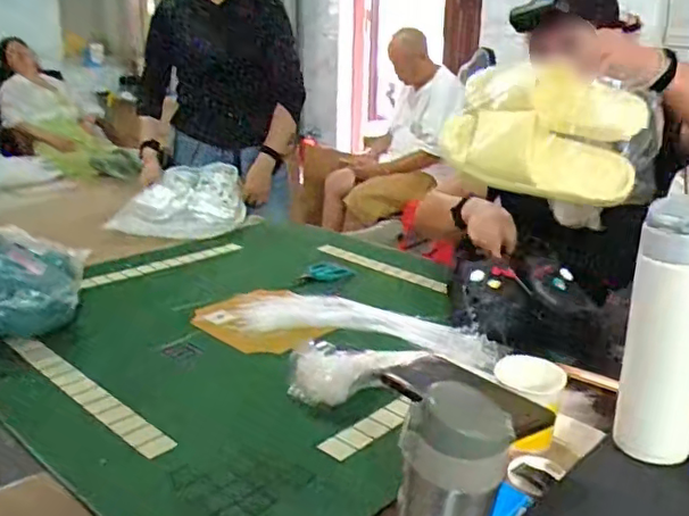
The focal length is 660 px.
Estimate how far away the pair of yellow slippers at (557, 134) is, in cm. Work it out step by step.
Edges: (442, 130), (636, 175)
Real span ≈ 28.3 cm
Span in pixels = √((636 − 442)² + (175 − 130)²) = 199 px
Depth = focal length × real span ÷ span in pixels = 660 × 28.3 ÷ 199 = 93.9 cm
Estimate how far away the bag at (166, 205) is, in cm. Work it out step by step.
Edges: (104, 225), (246, 214)
Real span ≈ 37.2 cm
Span in pixels = √((246 − 104)² + (225 − 214)²) = 142 px
Depth = focal length × real span ÷ span in pixels = 660 × 37.2 ÷ 142 = 172.9 cm
